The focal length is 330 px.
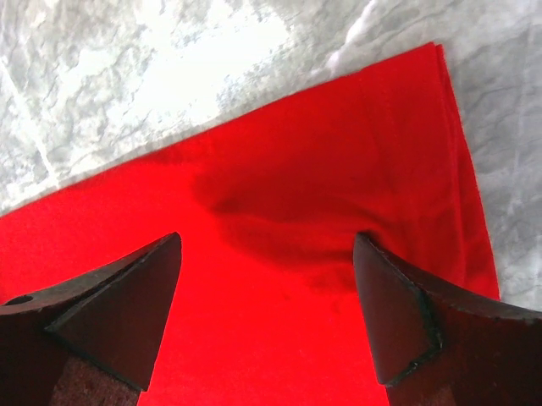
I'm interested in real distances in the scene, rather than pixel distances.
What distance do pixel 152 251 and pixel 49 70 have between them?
0.11 meters

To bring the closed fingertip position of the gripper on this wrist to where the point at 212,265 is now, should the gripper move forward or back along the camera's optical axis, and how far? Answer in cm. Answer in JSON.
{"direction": "forward", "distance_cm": 2.9}

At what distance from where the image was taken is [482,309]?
0.226 ft

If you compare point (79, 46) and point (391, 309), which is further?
point (79, 46)

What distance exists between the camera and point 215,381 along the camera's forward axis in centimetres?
21.9

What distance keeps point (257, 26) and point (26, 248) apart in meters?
0.22

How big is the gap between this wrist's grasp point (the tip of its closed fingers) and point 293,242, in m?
0.01

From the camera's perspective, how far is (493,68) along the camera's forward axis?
0.10m

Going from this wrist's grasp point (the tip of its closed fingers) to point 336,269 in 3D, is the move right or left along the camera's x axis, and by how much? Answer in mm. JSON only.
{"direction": "right", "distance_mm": 33}

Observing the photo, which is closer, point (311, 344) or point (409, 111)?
point (409, 111)

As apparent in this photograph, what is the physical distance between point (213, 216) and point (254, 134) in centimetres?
4.8

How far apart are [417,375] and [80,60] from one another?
0.17 m

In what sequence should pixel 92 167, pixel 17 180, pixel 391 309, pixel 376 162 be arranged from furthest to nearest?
pixel 17 180
pixel 92 167
pixel 376 162
pixel 391 309

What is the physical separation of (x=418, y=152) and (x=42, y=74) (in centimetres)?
17.2

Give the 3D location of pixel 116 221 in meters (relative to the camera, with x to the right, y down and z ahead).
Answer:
(-0.091, 0.011, 0.187)

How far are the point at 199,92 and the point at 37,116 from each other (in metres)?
0.10

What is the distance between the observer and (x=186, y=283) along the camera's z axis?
0.19 metres

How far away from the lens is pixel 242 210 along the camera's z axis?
155 mm

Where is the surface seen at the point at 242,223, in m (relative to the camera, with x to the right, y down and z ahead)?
(-0.017, 0.011, 0.159)

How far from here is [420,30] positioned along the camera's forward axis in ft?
0.34

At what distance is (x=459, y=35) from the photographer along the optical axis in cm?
10.3

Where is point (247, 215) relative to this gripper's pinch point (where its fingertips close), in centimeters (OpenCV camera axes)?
(-0.9, -1.2, 0.6)

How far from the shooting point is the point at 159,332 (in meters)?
0.12

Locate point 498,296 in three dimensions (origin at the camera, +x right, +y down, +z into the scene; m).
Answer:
(0.093, 0.040, 0.139)

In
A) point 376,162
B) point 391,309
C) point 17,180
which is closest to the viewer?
point 391,309

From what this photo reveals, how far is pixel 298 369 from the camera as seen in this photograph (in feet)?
0.64

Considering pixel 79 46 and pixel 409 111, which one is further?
pixel 79 46
